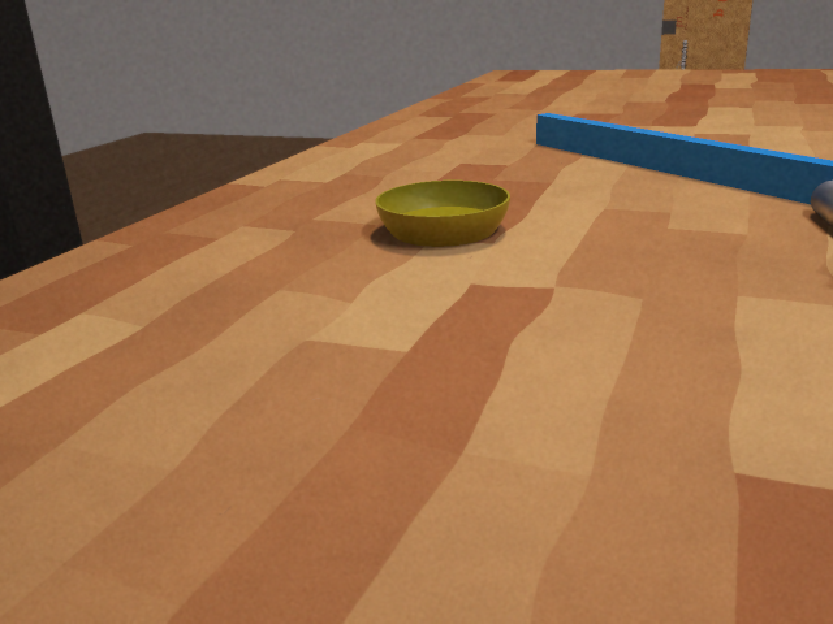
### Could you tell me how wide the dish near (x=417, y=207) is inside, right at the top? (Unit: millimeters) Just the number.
63

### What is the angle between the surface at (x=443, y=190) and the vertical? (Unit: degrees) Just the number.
15

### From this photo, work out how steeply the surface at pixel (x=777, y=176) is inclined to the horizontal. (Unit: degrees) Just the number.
90

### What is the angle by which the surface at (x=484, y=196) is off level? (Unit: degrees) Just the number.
70

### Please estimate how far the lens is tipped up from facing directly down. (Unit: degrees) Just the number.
66

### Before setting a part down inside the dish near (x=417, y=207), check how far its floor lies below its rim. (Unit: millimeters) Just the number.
13

